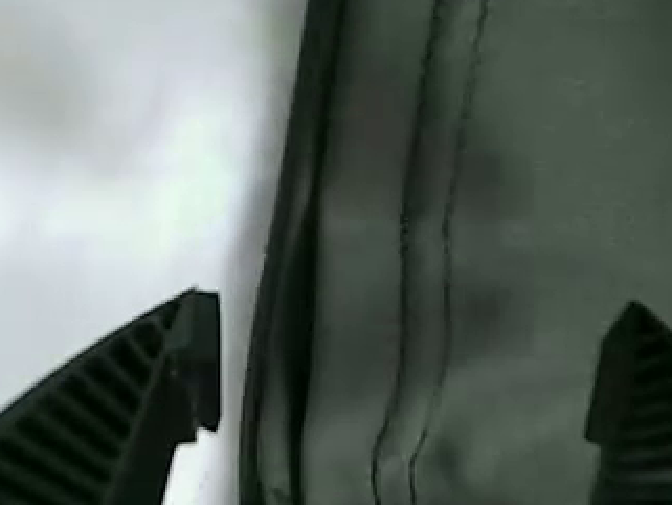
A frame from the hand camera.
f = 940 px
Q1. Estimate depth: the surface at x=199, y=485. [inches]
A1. 6.3

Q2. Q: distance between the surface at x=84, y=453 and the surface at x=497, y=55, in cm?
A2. 7.2

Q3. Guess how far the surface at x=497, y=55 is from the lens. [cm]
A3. 12.5

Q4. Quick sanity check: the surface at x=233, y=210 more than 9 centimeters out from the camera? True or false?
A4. True

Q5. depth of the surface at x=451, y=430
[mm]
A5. 151

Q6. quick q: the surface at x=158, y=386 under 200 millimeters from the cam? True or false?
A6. True

